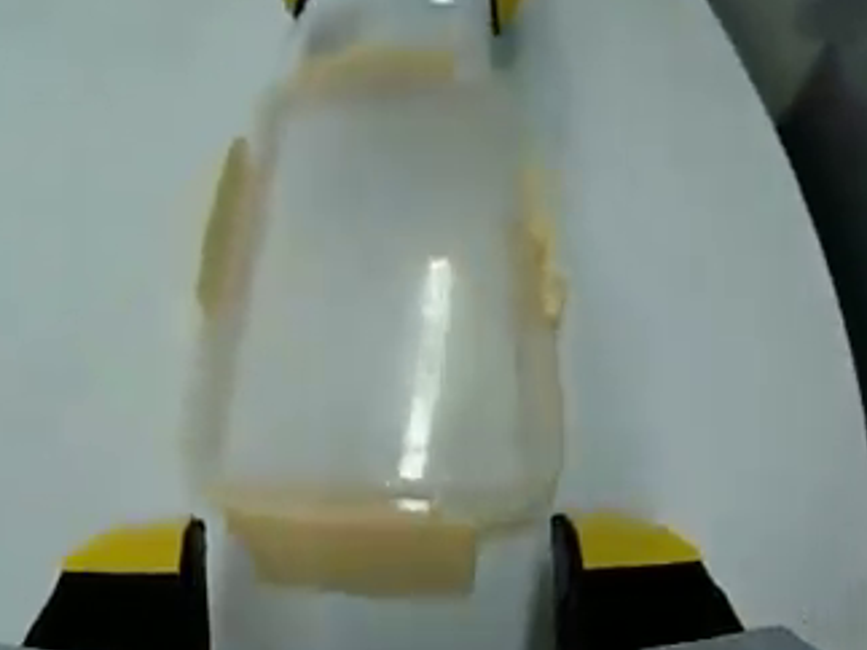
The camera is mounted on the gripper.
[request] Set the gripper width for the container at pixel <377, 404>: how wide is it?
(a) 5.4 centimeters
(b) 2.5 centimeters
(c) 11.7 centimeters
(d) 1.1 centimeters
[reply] (c)
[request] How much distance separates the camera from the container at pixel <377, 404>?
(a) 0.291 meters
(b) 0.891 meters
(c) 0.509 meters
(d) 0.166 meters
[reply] (d)
